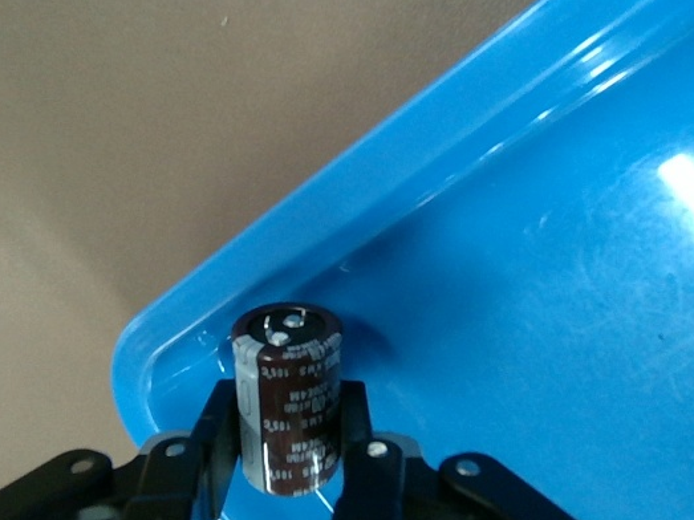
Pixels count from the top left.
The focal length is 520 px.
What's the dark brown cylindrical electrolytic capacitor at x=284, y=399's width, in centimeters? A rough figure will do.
I'd put it at 3 cm.

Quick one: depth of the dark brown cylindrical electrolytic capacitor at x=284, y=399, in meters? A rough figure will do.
Looks like 0.13 m.

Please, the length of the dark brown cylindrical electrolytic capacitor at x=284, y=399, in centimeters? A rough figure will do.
5 cm or so.

